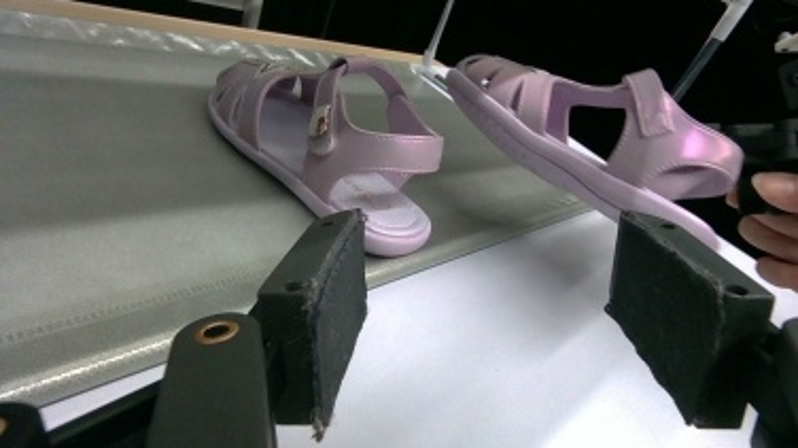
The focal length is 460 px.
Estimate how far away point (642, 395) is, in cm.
23.7
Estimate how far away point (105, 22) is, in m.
0.313
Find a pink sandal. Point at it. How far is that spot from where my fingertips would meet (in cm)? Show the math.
Where the fingertips would meet: pixel (489, 243), depth ≈ 11.4 cm
Pink sandal: pixel (344, 166), depth ≈ 21.2 cm
Forward = object depth − fingertip depth = 21.2 − 11.4 = 9.8 cm
Right of the fingertips ≈ -5.8 cm
Down from the fingertips ≈ -2.9 cm
Straight-line distance = √(forward² + right² + down²) = √(9.8² + (-5.8)² + (-2.9)²) = 11.8 cm
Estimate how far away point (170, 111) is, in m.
0.264
